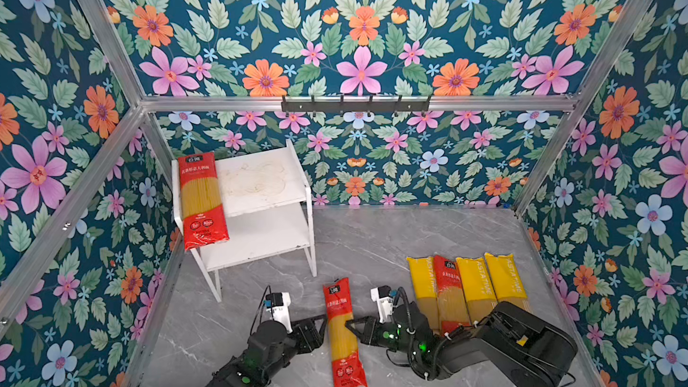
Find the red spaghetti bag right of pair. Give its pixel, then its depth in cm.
(203, 216), 72.1 cm
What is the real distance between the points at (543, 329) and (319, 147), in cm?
79.4
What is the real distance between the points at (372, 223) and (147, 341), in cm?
77.5
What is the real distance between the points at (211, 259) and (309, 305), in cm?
29.7
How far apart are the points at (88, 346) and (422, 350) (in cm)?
76.2
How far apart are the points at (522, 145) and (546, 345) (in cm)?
76.0
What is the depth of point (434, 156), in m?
1.11
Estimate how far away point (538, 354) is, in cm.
50.5
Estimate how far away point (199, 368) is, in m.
0.89
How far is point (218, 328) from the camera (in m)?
0.96
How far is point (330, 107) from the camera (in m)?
0.94
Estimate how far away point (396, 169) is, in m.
1.15
